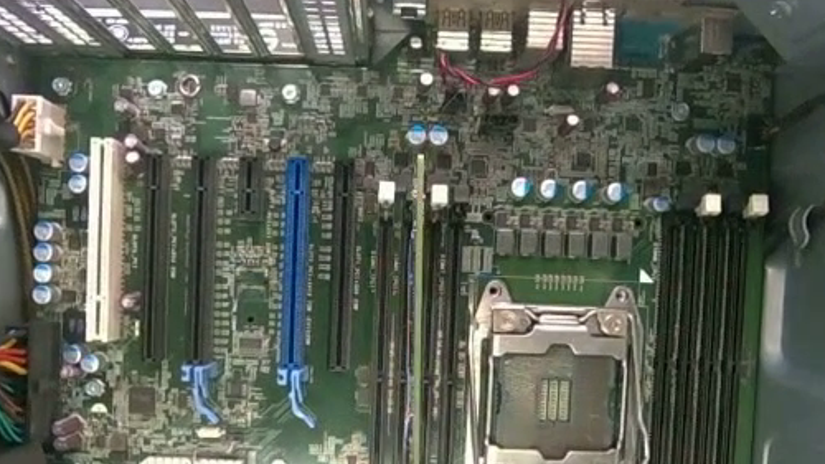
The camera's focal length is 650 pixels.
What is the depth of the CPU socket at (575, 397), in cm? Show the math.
Physical span ~ 7.5 cm
Opposite edges: (471, 396), (641, 399)
Span in pixels = sqrt((641 - 471)**2 + (399 - 396)**2) = 170 px
Distance from the camera = focal length * physical span / span in pixels = 650 * 7.5 / 170 = 28.7 cm
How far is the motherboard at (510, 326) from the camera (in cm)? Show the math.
Physical span ~ 30.6 cm
Opposite edges: (64, 338), (757, 320)
Span in pixels = sqrt((757 - 64)**2 + (338 - 320)**2) = 693 px
Distance from the camera = focal length * physical span / span in pixels = 650 * 30.6 / 693 = 28.7 cm
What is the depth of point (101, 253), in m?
0.27
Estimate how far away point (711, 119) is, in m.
0.28
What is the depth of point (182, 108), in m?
0.28
